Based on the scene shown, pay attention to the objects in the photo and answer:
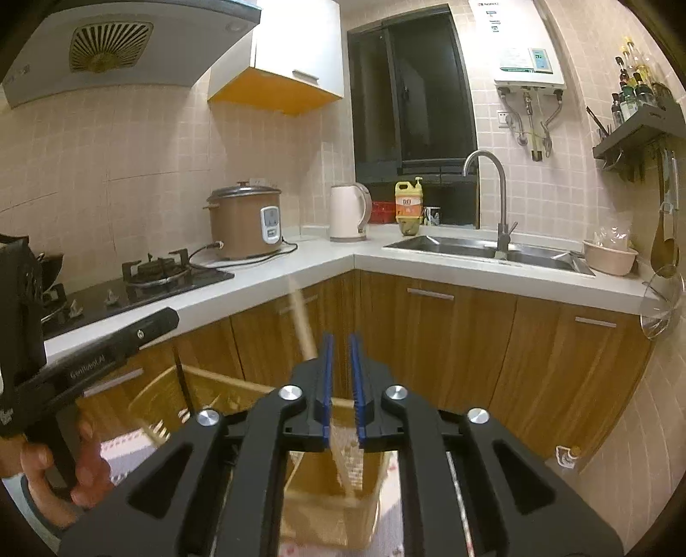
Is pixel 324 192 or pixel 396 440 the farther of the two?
pixel 324 192

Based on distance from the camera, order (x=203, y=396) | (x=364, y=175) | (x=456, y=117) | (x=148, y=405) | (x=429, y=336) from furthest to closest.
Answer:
1. (x=364, y=175)
2. (x=456, y=117)
3. (x=429, y=336)
4. (x=203, y=396)
5. (x=148, y=405)

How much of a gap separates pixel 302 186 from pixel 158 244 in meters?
0.802

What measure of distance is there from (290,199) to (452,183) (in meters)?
0.841

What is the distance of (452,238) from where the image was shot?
111.9 centimetres

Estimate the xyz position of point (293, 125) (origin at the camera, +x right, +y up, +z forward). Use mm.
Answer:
(-271, 846, 1263)

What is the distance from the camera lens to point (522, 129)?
824 millimetres

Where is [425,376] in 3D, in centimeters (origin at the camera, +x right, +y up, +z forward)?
(27.7, -32.4, 80.3)

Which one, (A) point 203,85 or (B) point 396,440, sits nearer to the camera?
(B) point 396,440

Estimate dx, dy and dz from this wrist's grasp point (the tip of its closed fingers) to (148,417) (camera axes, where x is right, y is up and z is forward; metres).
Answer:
(-0.156, -0.074, 0.017)

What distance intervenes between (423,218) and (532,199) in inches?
22.53

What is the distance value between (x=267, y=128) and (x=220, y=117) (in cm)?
27.2

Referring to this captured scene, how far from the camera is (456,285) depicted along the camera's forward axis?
0.668 metres

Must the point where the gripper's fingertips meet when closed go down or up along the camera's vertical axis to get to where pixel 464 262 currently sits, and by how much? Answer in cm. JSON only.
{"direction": "up", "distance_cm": 8.4}

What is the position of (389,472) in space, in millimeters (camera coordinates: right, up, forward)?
(50, -207, 224)

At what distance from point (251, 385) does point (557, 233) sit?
1265mm

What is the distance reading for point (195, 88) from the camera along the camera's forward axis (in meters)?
0.790

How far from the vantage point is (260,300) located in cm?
57.7

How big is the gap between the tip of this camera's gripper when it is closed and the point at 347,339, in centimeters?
80.6

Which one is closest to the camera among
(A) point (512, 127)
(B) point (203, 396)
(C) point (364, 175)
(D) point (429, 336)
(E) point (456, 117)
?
(B) point (203, 396)

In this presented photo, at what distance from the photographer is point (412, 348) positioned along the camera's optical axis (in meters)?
0.811

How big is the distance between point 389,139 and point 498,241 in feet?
2.727

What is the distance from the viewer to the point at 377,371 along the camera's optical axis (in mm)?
91

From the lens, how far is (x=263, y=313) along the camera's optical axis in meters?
0.609

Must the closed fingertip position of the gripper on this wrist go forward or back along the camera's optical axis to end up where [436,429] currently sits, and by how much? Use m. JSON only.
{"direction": "back", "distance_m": 0.071}

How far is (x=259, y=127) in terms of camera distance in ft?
3.622

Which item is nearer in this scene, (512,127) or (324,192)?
(512,127)
